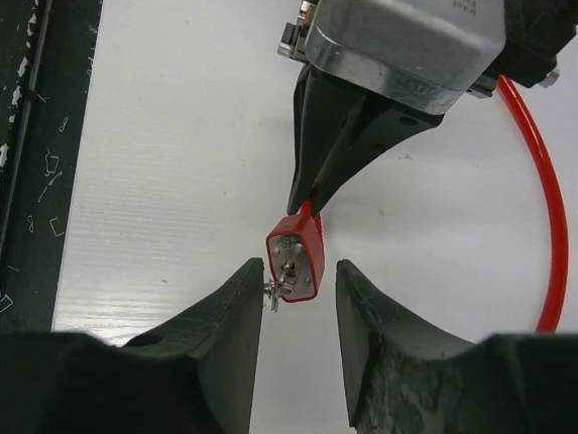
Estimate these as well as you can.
(1) Am I right that point [352, 330] is closer to the camera than point [200, 233], or not?
Solution: Yes.
(2) Point [14, 95] or point [548, 239]: which one is nearer the camera?
Solution: point [14, 95]
(3) What's the camera's distance to point [137, 302]? Use metres.
Solution: 0.272
(4) Tell me the distance between the camera and point [321, 336]. Use metres.
Solution: 0.294
(5) What depth would a depth sensor at the camera report for point [447, 240]? Use metres.
Solution: 0.340
